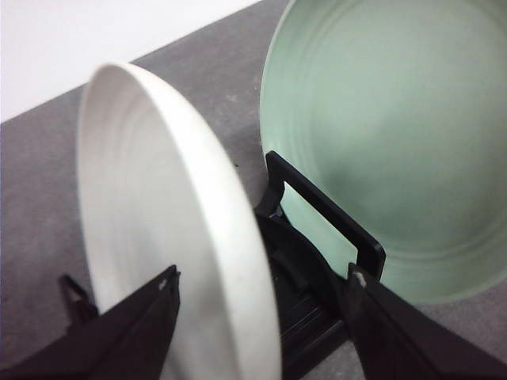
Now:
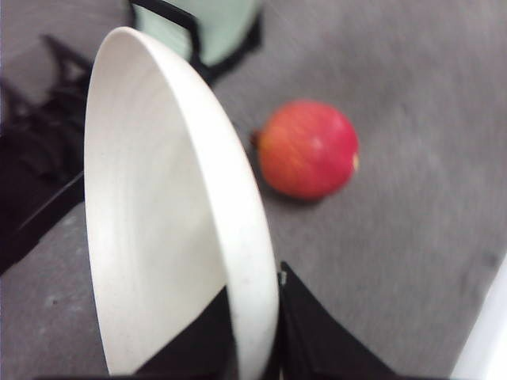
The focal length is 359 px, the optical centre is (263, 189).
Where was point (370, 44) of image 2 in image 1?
out of view
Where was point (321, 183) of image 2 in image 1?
out of view
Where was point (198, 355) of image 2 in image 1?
on the gripper
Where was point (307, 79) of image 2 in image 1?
out of view
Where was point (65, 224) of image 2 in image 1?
out of view
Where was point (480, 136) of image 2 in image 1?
out of view
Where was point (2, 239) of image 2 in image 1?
out of view
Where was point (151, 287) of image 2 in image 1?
out of view
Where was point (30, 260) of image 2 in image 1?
out of view
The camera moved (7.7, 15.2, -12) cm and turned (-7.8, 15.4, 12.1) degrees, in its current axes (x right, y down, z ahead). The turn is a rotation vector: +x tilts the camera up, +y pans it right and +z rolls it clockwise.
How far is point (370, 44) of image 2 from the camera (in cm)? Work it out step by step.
Match in image 1: out of view, so can't triangulate
Estimated depth ≈ 41.1 cm
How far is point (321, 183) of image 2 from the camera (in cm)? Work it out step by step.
Match in image 1: out of view, so can't triangulate
Estimated depth ≈ 26.5 cm
